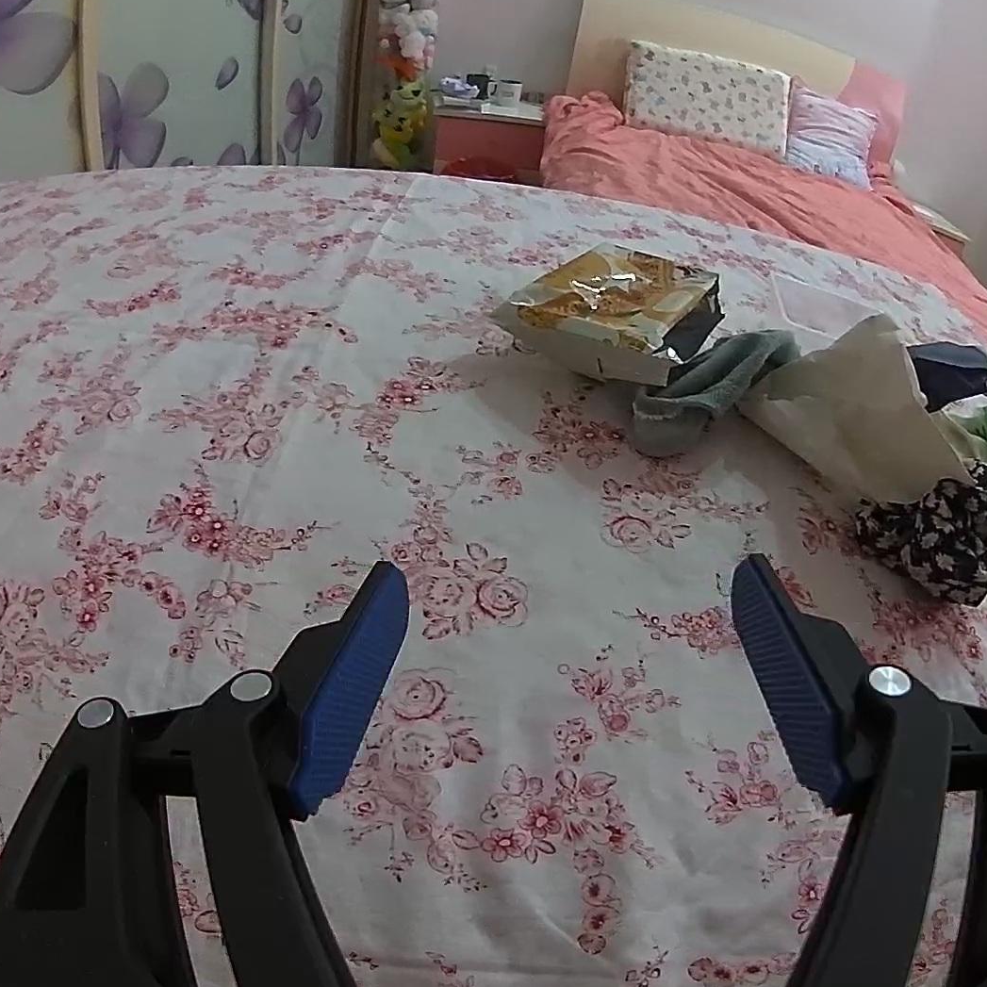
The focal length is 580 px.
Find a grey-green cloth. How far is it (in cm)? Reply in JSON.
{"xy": [671, 417], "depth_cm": 24.2}
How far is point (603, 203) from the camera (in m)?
0.493
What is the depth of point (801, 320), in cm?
39.2
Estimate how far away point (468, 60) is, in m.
2.037
